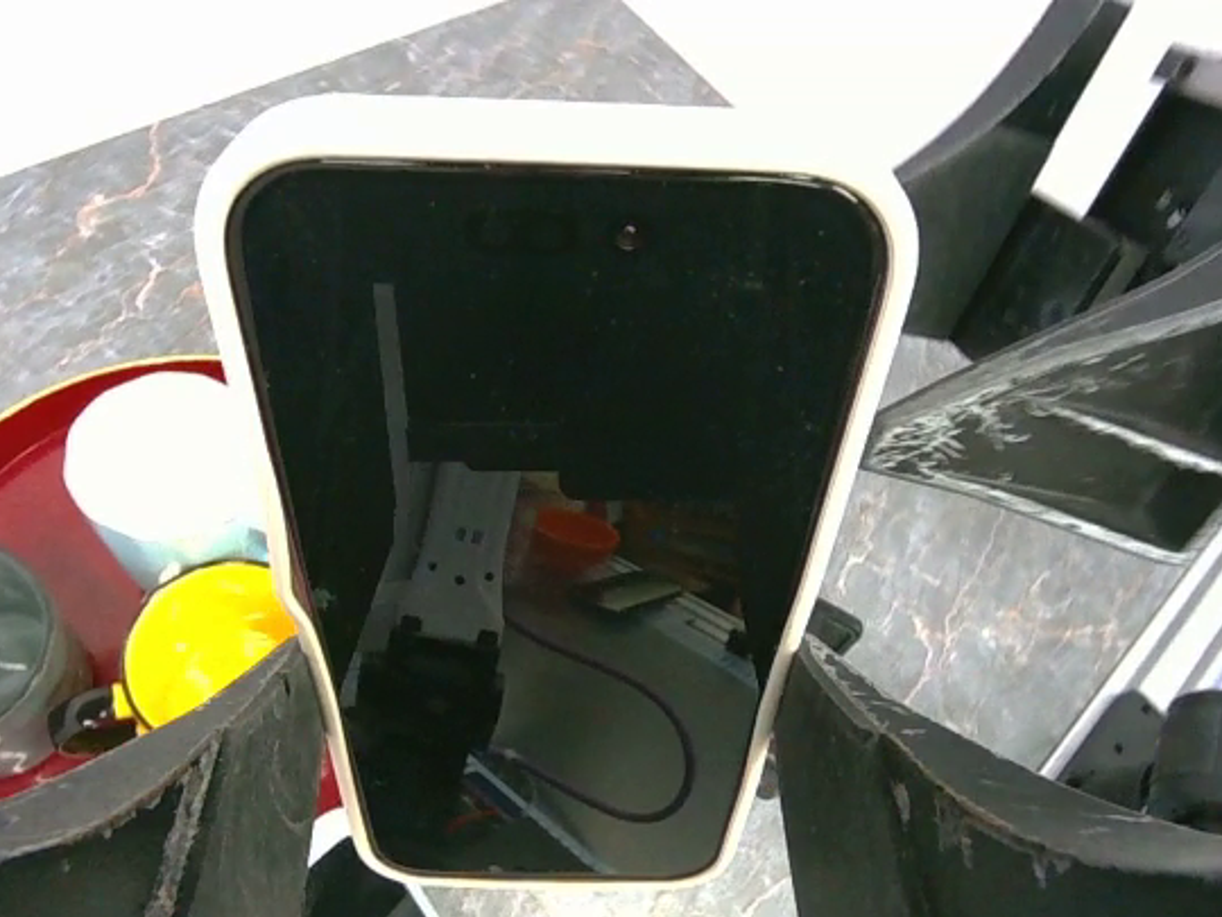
the phone located at [478, 304] real width (cm): 7.3
the phone located at [478, 304] camera depth (cm): 9.7
